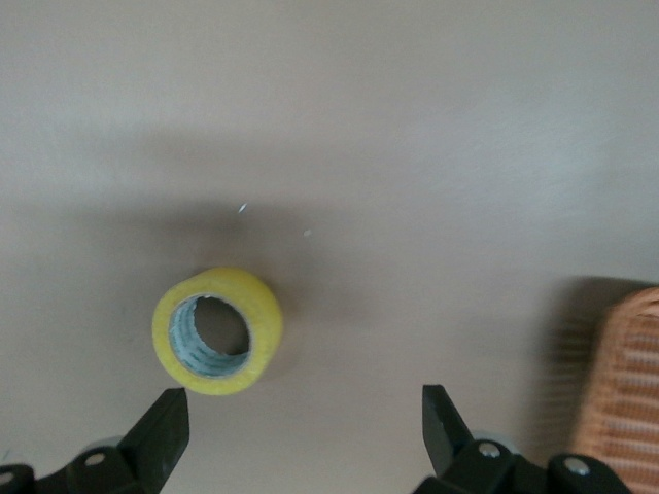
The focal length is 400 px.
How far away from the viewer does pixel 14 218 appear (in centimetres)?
38.3

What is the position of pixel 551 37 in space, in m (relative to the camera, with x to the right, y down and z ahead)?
(0.178, -0.171, 0.320)

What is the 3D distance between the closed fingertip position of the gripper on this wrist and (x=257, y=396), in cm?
24.8

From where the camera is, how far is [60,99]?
0.362 meters

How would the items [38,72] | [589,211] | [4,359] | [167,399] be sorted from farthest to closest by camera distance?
[4,359], [38,72], [589,211], [167,399]

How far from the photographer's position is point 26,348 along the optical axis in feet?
1.318

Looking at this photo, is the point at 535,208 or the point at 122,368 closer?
the point at 535,208

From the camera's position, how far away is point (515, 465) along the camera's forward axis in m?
0.099

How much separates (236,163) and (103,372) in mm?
251

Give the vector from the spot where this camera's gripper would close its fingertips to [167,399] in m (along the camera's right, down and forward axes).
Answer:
(-0.046, -0.007, -0.027)

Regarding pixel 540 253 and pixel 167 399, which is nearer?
pixel 167 399

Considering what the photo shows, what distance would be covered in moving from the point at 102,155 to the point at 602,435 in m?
0.523

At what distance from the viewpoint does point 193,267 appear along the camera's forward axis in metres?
0.378

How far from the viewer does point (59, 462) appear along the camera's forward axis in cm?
41.2

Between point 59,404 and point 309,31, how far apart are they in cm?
44.0

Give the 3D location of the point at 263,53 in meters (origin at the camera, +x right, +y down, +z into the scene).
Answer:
(-0.060, -0.169, 0.342)

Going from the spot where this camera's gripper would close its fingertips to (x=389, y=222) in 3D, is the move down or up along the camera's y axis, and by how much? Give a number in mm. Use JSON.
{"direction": "up", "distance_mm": 83}

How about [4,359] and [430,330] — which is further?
[4,359]

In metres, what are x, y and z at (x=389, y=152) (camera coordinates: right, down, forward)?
(0.050, -0.083, 0.345)

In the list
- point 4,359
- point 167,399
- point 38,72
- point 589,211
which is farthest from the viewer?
point 4,359

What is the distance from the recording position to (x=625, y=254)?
0.339 metres

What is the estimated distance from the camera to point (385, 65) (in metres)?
0.335

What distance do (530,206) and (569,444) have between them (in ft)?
0.732

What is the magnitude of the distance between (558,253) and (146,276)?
1.240 feet

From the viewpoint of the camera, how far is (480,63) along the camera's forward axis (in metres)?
0.328

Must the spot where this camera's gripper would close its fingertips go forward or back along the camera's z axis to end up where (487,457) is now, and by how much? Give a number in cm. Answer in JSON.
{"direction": "back", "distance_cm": 6.3}

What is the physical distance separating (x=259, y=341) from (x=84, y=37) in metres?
0.311
